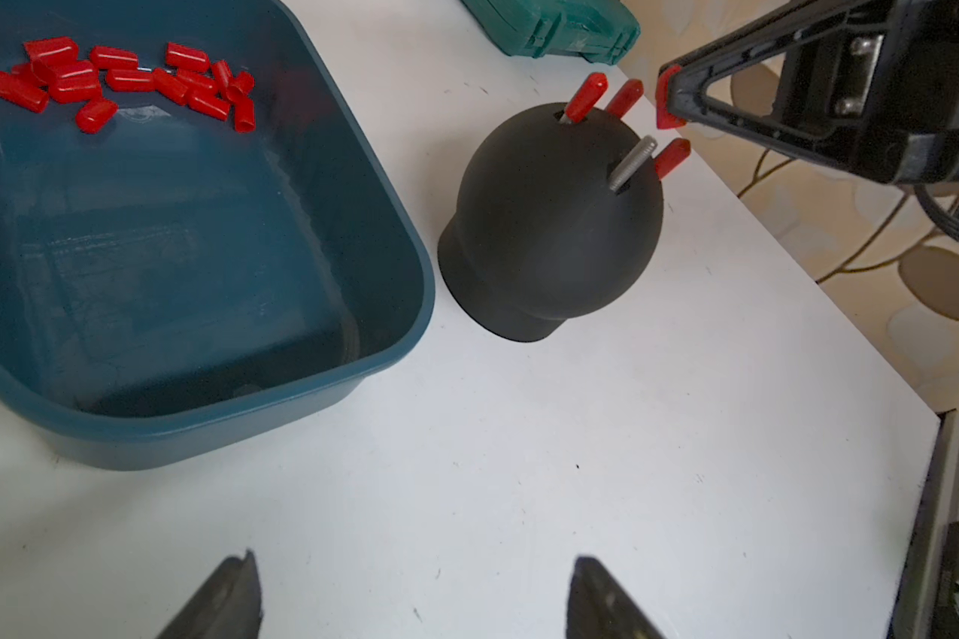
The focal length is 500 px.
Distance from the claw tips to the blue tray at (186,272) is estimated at 19.7 cm.
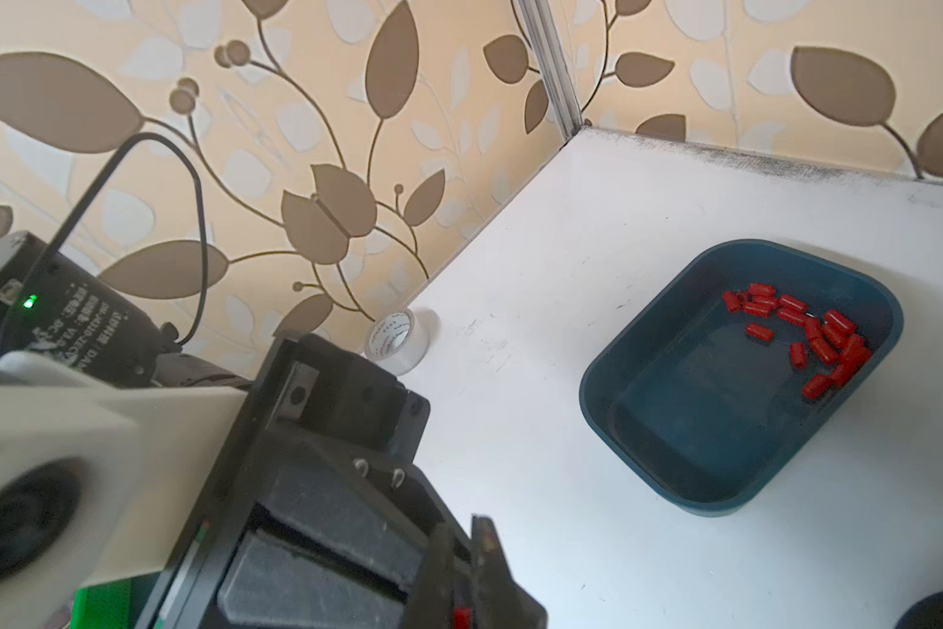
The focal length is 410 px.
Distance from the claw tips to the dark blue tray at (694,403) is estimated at 39.6 cm.
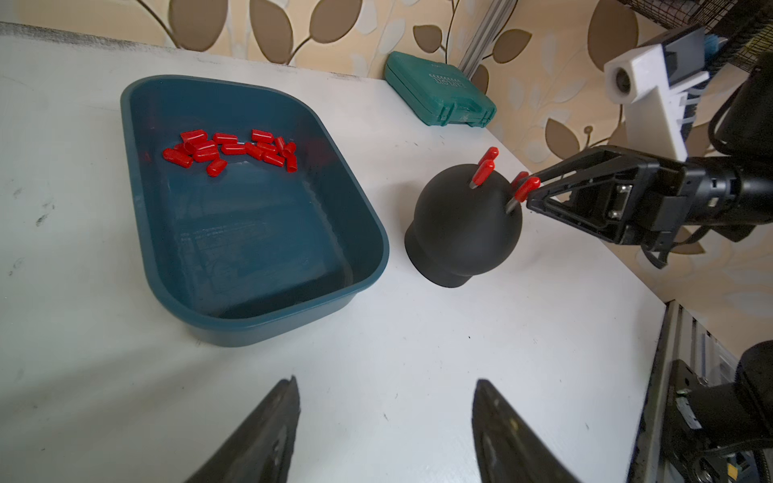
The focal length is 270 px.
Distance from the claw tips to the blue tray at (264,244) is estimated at 20.7 cm.
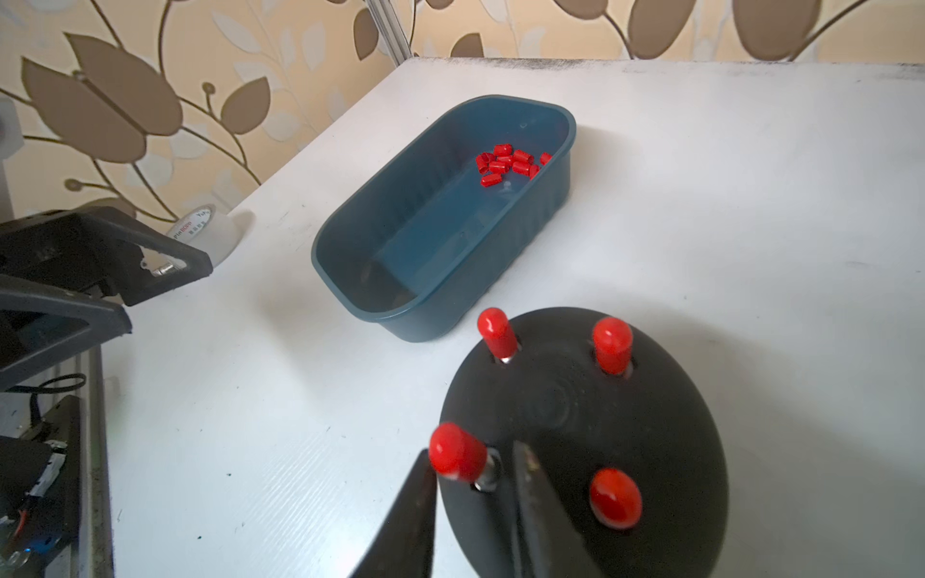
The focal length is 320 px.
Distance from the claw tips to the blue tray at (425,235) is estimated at 29.1 cm.
